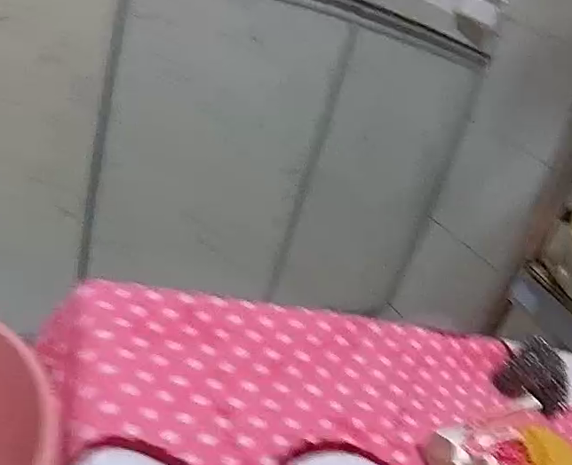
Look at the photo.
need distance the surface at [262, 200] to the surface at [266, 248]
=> 11.1 cm.
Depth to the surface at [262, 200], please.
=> 99.7 cm.
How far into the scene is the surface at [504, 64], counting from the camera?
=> 108.5 cm.
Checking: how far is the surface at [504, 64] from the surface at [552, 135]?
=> 19.2 cm.
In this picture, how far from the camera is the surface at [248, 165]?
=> 94.3 cm.
